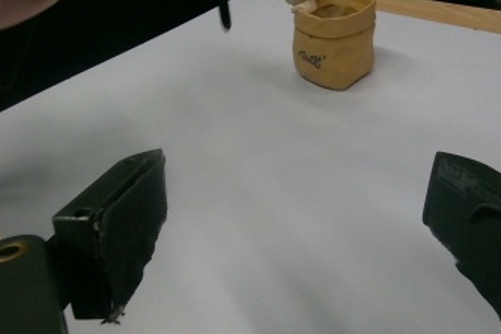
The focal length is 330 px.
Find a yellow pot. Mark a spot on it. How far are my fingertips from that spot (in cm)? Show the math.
Where the fingertips would meet: pixel (288, 172), depth ≈ 11.2 cm
Yellow pot: pixel (333, 36), depth ≈ 29.5 cm
Ahead = object depth - fingertip depth = 29.5 - 11.2 = 18.3 cm
Right of the fingertips ≈ 5.5 cm
Down from the fingertips ≈ -11.2 cm
Distance = √(ahead² + right² + down²) = √(18.3² + 5.5² + (-11.2)²) = 22.1 cm
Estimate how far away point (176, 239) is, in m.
0.245
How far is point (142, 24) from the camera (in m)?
0.633
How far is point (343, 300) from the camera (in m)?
0.190
